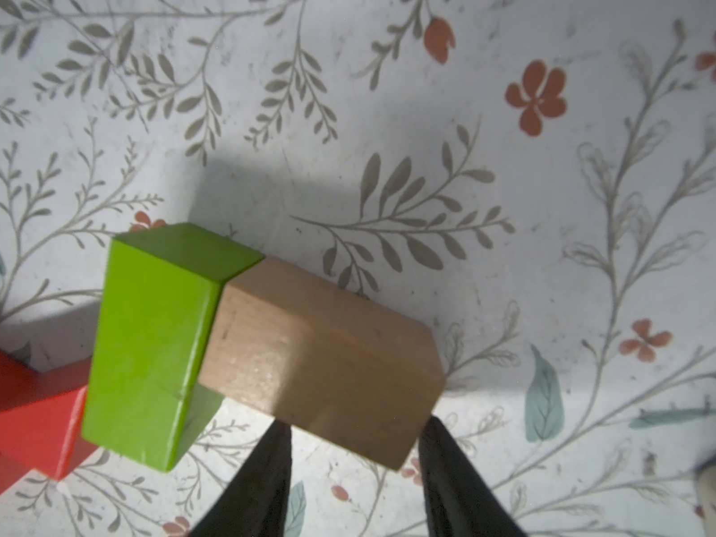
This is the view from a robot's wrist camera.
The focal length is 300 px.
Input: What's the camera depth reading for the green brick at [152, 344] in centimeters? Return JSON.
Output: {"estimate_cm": 8.0}
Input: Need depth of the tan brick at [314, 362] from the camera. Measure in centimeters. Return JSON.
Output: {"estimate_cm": 7.7}
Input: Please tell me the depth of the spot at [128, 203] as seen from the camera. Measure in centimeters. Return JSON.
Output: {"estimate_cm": 10.3}
